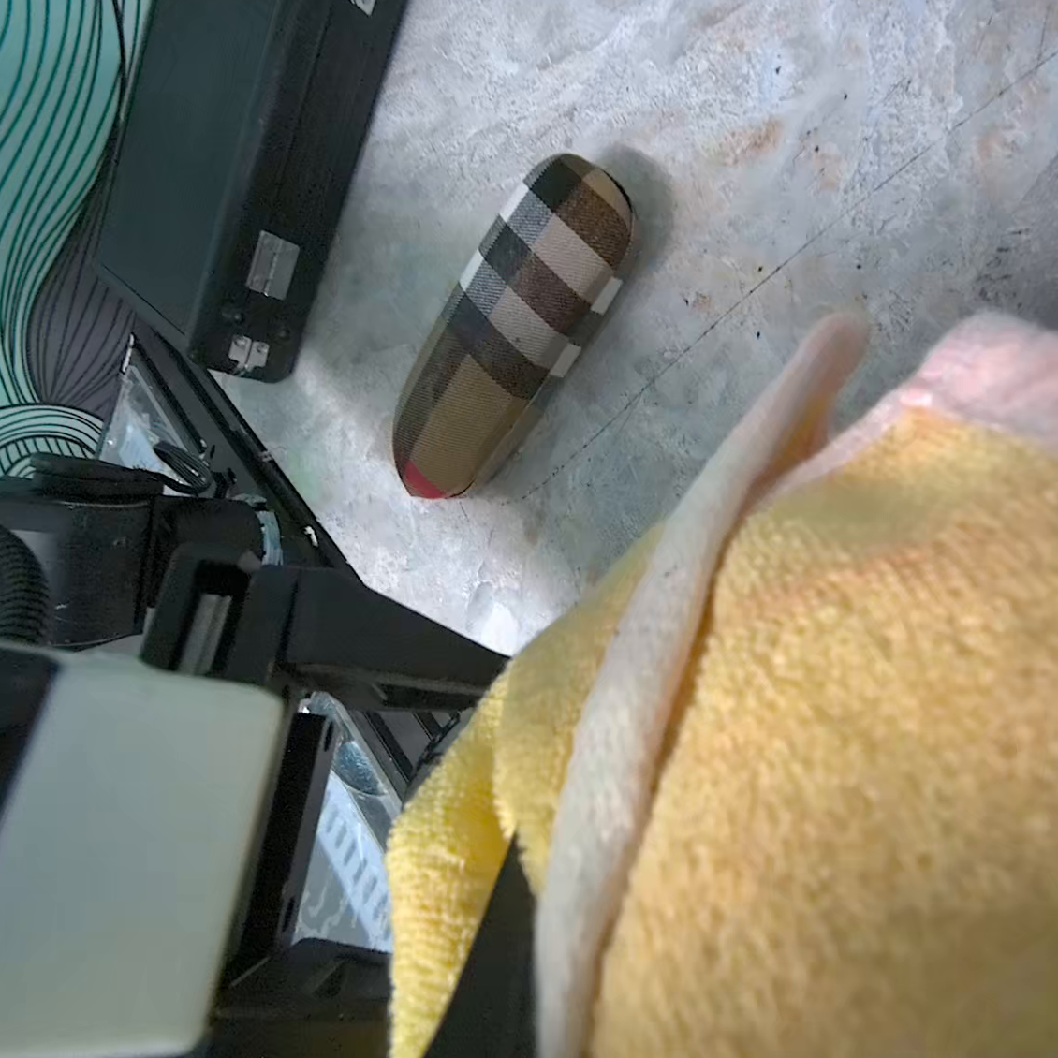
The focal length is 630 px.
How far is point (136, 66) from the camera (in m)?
0.499
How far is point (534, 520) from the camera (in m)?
0.302
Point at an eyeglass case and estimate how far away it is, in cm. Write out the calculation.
Pixel: (518, 327)
Edge pixels: (411, 493), (609, 176)
Span in pixels = sqrt((609 - 411)^2 + (493 - 176)^2) = 374 px
Physical span: about 15.9 cm
Depth = focal length * physical span / span in pixels = 630 * 15.9 / 374 = 26.8 cm
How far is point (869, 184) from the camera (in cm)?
22.7
